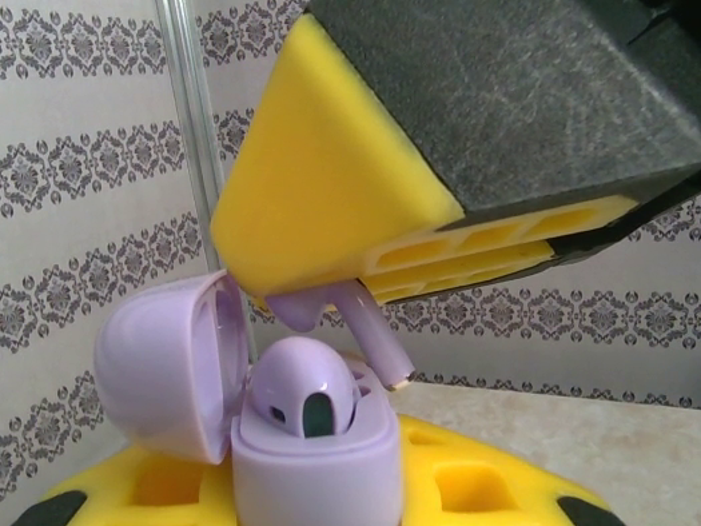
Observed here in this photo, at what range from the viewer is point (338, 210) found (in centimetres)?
7.0

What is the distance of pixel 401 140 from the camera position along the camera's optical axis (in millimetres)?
65

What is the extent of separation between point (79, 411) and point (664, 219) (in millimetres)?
697

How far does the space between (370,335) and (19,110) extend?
58.1 centimetres

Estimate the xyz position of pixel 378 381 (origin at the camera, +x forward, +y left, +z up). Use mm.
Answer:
(82, -4, -18)

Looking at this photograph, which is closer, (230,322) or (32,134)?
(230,322)

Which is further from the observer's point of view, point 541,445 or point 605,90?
point 541,445

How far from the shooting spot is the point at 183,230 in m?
0.759

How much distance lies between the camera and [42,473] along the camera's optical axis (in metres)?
0.545

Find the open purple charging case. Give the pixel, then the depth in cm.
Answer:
[317, 485], 5.4 cm

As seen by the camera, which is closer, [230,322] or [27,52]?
[230,322]

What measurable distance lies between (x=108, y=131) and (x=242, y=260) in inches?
24.92

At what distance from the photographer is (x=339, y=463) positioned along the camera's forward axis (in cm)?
5.5

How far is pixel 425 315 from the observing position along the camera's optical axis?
0.744 metres

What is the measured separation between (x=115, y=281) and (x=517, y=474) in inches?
25.66

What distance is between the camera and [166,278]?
726 millimetres

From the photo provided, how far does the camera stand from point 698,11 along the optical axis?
0.076 m

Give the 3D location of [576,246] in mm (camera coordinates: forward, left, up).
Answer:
(105, -44, 3)
